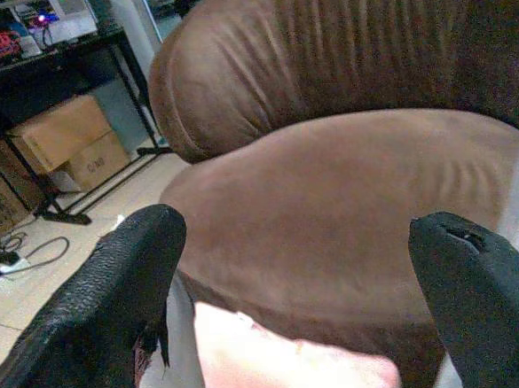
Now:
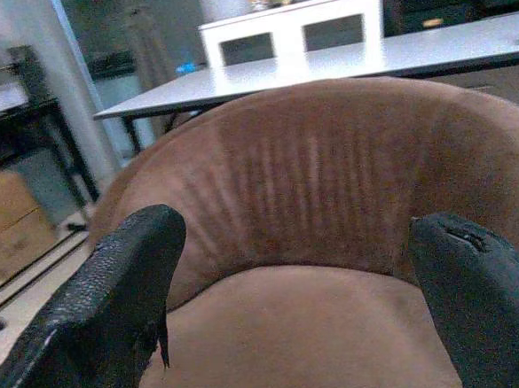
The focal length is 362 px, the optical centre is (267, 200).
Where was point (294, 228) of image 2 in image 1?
[343, 69]
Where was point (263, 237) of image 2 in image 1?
[312, 84]
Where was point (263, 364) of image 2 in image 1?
[307, 162]
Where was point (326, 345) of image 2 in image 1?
[371, 146]
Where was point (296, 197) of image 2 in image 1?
[344, 34]
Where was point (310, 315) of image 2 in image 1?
[357, 134]
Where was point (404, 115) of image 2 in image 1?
out of view
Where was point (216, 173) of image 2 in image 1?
[265, 20]
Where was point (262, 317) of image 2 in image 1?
[309, 141]
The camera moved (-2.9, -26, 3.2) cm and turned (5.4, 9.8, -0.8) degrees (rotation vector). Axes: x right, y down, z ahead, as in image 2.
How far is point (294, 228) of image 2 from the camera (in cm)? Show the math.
Match in image 1: (343, 69)
Lens distortion: small
Corrected for the turn = (343, 69) rotated by (-5.4, -9.8, 0.8) degrees = (280, 109)
Parallax in y = 109 - 228 = -119 px
Pixels from centre = 109 - 200 = -91 px
Depth = (focal length × move down - pixels from centre × move ahead) / parallax = (362 × (-26) - (-91) × 3.2) / (-119) = (-9412 - (-291.2)) / (-119) = -9120.8 / (-119) = 76.6 cm
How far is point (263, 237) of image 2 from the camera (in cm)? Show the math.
Match in image 1: (312, 84)
Lens distortion: small
Corrected for the turn = (312, 84) rotated by (-5.4, -9.8, 0.8) degrees = (251, 122)
Parallax in y = 122 - 237 = -115 px
Pixels from centre = 122 - 200 = -78 px
Depth = (focal length × move down - pixels from centre × move ahead) / parallax = (362 × (-26) - (-78) × 3.2) / (-115) = (-9412 - (-249.6)) / (-115) = -9162.4 / (-115) = 79.7 cm
